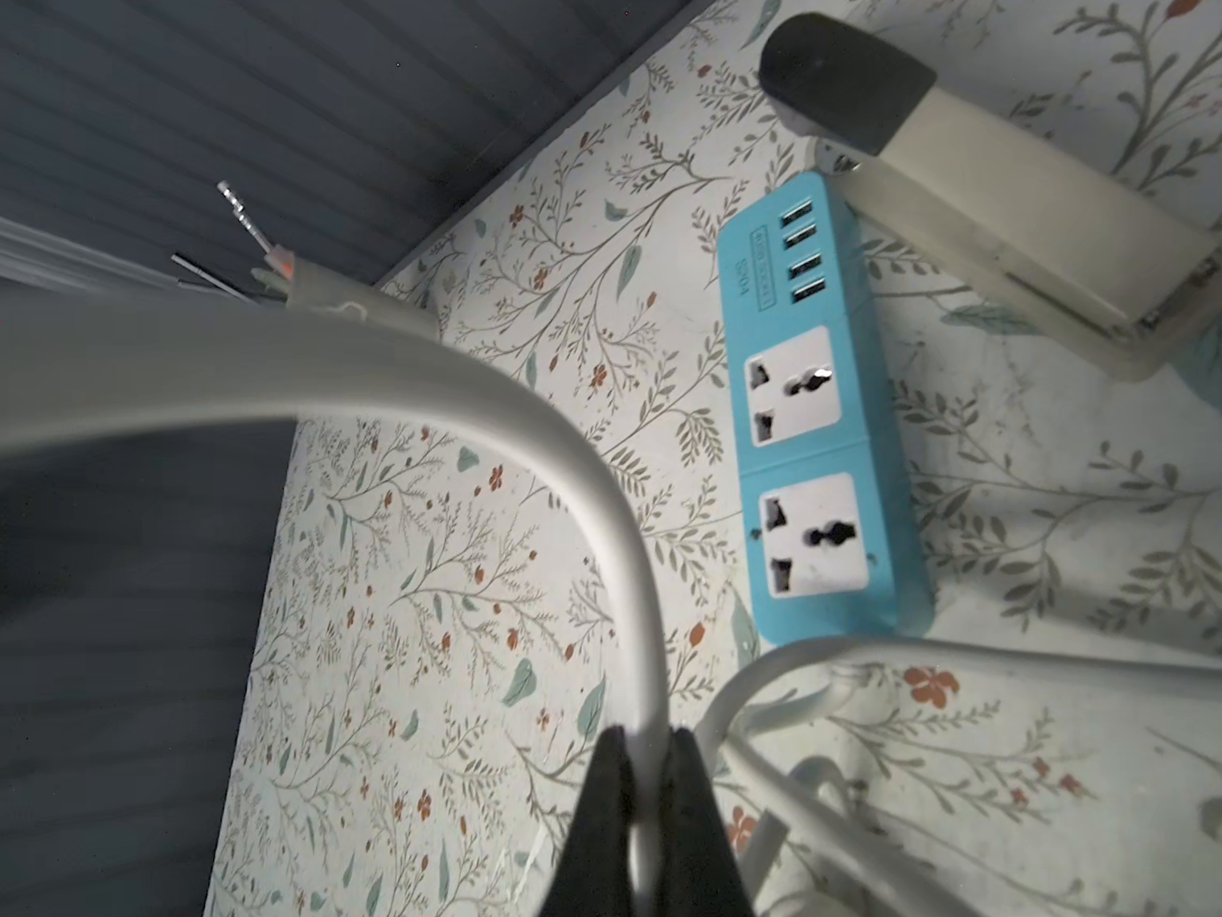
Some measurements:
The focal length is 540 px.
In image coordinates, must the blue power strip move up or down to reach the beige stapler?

up

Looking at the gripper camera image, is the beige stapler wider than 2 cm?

yes

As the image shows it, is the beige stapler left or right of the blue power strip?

right

